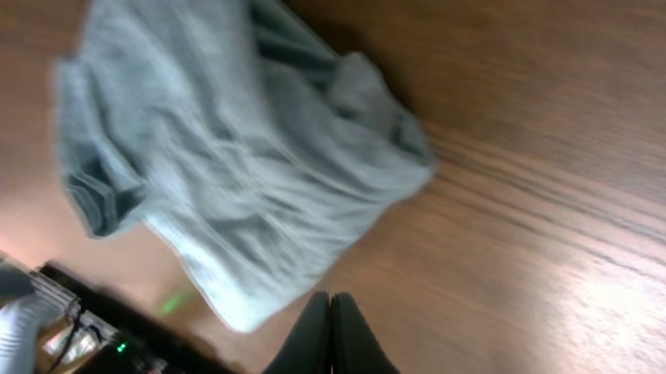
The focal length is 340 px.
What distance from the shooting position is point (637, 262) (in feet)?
0.54

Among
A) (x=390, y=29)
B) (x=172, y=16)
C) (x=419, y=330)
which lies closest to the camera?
(x=390, y=29)

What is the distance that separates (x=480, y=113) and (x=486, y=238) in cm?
7.2

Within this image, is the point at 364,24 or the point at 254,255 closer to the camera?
the point at 364,24

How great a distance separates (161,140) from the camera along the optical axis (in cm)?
24.3

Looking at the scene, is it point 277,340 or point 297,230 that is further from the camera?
point 277,340

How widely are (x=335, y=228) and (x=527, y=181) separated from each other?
0.11m

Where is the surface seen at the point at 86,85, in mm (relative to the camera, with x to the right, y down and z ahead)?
(-195, -81, 269)

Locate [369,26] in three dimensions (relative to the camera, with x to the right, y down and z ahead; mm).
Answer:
(20, -80, 169)

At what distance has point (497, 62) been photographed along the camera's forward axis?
153 mm

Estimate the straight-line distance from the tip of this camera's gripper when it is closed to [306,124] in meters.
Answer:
0.11

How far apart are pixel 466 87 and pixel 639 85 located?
0.07 metres

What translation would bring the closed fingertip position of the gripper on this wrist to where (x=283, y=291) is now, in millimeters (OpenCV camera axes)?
(-35, 45, 160)

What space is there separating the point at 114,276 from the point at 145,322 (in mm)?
73

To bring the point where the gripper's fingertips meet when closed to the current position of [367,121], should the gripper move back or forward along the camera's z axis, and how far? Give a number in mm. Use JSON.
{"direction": "forward", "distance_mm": 80}

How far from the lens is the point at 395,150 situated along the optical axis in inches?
6.86

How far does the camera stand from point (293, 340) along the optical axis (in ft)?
0.21

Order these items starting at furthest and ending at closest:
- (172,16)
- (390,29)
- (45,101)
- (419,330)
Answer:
1. (45,101)
2. (419,330)
3. (172,16)
4. (390,29)

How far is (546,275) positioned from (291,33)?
192mm

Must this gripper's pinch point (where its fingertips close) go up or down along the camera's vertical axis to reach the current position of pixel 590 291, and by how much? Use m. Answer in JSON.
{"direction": "down", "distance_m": 0.022}

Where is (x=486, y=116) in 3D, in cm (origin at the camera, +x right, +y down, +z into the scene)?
(7.6, -3.4, 16.4)

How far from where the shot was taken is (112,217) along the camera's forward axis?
10.74 inches

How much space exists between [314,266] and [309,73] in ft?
0.42

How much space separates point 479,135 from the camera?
17.0cm

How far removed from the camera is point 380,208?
0.20 metres

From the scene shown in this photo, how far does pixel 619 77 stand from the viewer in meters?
0.14

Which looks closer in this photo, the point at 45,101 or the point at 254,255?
the point at 254,255
